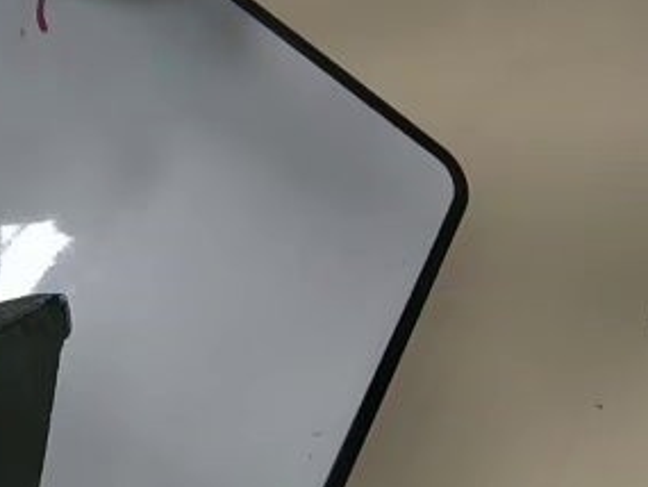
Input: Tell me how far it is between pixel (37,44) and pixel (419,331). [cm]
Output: Best guess: 12.1 centimetres.
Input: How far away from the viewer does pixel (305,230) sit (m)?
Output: Roughly 0.233 metres.
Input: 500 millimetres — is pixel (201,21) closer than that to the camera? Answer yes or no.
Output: yes
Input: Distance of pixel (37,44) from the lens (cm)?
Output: Somewhere near 21.4 centimetres.
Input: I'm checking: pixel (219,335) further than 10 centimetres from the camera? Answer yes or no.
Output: yes
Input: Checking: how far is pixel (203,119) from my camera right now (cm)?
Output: About 23.0 centimetres from the camera.
